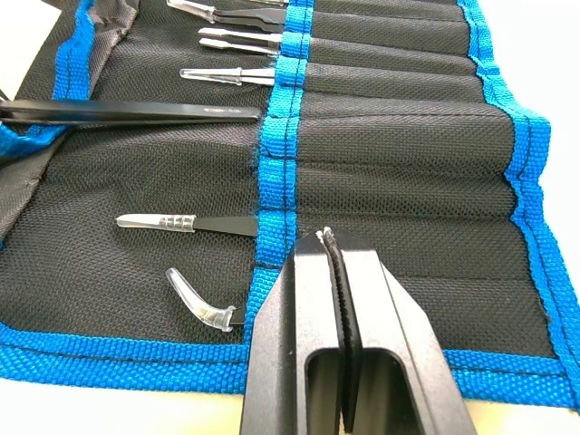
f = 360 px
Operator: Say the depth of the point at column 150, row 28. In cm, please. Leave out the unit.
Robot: 16.1
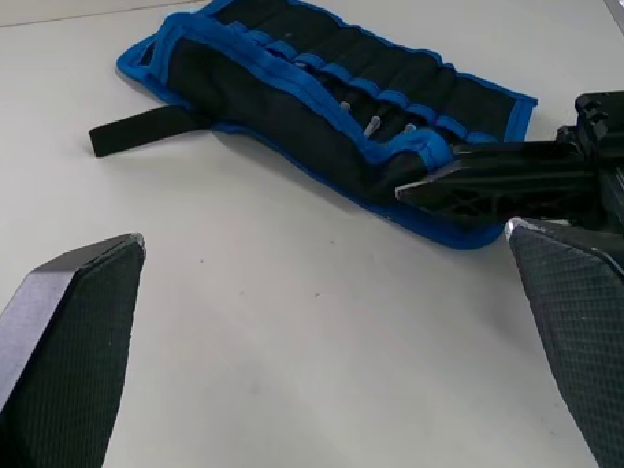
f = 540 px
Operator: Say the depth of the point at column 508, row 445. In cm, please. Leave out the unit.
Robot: 19.0
